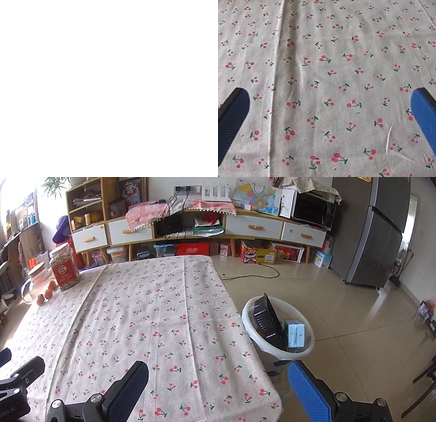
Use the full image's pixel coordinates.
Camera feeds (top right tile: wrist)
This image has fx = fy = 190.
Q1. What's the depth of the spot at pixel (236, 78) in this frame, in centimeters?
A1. Around 27.0 cm.

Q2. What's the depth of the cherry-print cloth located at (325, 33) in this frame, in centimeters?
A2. Around 31.8 cm.

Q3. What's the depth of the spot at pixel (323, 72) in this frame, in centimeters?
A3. Around 27.8 cm.

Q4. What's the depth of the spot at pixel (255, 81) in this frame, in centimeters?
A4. Around 26.7 cm.

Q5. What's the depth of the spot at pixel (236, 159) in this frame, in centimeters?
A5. Around 21.0 cm.

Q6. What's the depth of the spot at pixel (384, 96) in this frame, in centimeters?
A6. Around 25.6 cm.

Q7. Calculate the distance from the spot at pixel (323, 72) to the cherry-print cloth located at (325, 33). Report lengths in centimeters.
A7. 8.0 cm

